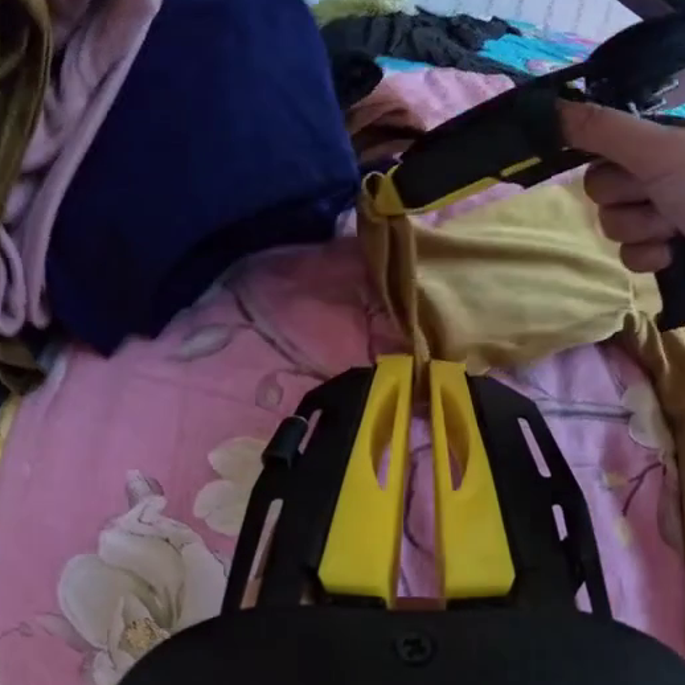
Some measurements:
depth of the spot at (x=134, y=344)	23 cm
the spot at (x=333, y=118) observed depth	23 cm
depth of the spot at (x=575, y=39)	109 cm
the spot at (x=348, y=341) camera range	22 cm
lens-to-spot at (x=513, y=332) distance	21 cm
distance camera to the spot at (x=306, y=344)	23 cm
